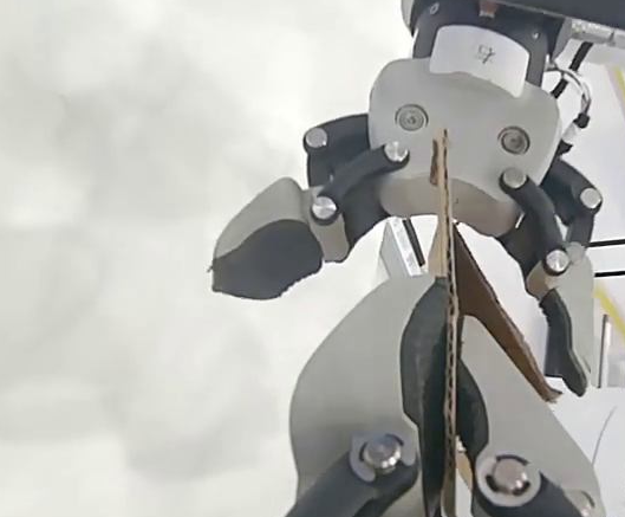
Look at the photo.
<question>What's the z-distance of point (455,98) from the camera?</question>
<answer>Point (455,98) sits about 21.4 centimetres away.</answer>
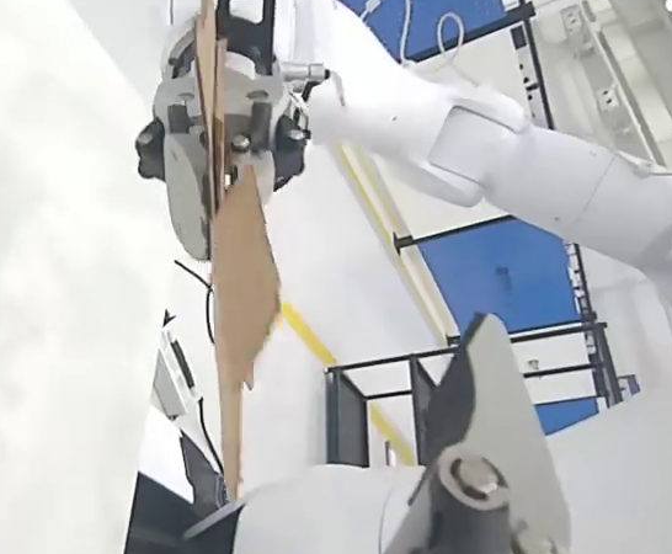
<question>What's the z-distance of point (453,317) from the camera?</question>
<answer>Point (453,317) sits about 448.1 centimetres away.</answer>
